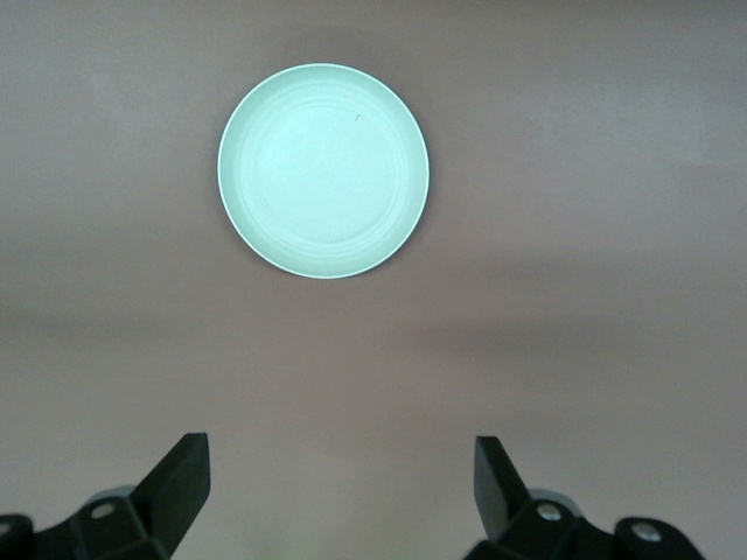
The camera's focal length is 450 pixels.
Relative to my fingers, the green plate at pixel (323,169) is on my left.
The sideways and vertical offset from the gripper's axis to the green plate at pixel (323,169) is 0.04 m to the left and 0.14 m up.
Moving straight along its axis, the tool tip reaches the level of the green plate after 0.36 m.
